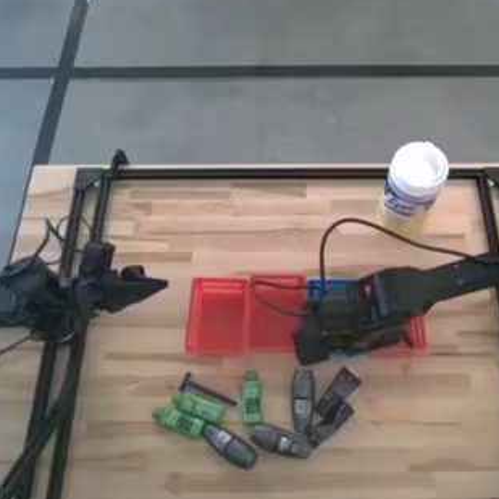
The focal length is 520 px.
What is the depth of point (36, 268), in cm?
78.0
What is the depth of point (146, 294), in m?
0.813
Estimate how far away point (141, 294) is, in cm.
81.2
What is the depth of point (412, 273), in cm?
70.5
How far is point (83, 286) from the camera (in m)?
0.761
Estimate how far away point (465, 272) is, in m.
0.680
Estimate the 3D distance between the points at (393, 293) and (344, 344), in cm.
17.0
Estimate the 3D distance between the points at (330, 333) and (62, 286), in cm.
44.6
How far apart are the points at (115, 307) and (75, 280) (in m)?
0.092
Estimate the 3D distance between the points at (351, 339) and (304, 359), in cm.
8.1
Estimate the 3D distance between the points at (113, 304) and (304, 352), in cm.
31.0
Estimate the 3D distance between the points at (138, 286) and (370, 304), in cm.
36.2
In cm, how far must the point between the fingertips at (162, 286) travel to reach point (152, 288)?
2.8
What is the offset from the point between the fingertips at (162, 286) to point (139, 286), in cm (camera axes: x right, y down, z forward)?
-2.9, -0.2, -2.9
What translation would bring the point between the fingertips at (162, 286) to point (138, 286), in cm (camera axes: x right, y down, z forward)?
-3.2, -0.2, -2.9
